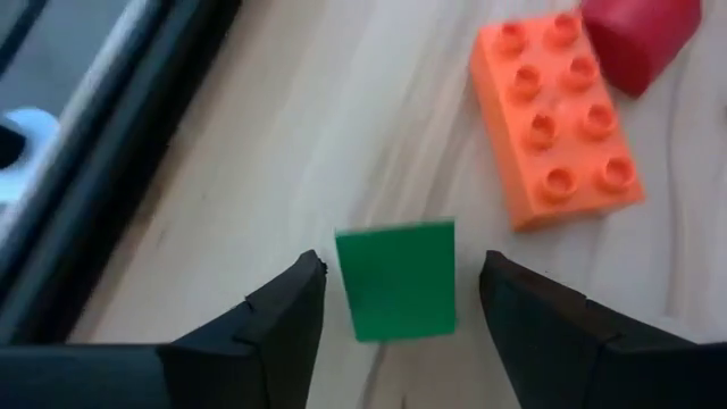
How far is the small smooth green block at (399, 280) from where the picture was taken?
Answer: 3.7 in or so.
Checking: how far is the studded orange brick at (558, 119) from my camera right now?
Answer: Close to 3.9 in.
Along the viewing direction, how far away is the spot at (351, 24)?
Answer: It's roughly 5.2 in from the lens.
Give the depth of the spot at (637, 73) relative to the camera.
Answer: I'd say 4.5 in.
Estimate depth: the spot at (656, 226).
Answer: The camera is 4.3 in from the spot at (656, 226).
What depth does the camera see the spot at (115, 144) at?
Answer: The camera is 4.3 in from the spot at (115, 144).
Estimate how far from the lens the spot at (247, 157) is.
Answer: 4.8 in or so.
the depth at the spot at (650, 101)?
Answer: About 4.7 in from the camera.
